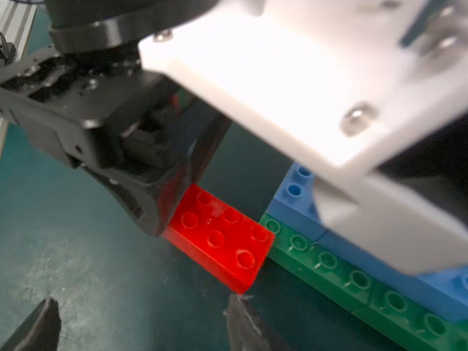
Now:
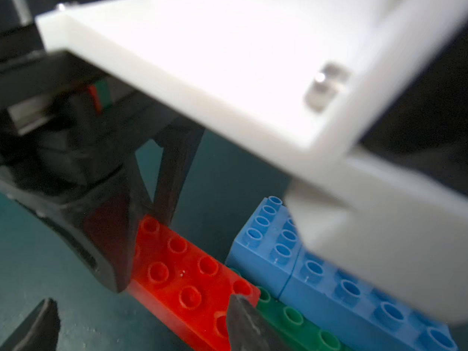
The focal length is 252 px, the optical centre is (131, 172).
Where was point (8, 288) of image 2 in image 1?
[67, 217]
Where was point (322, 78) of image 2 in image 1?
moved
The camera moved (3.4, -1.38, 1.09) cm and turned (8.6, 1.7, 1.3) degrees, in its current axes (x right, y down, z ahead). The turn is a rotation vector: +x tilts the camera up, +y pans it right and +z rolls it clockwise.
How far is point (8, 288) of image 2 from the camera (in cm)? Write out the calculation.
Same point in image 1: (67, 217)
Lens distortion: small, but non-square pixels can throw off triangulation
Depth ~ 18.7 cm
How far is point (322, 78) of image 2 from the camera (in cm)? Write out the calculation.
Same point in image 1: it moved, so can't triangulate
Depth ~ 3.9 cm
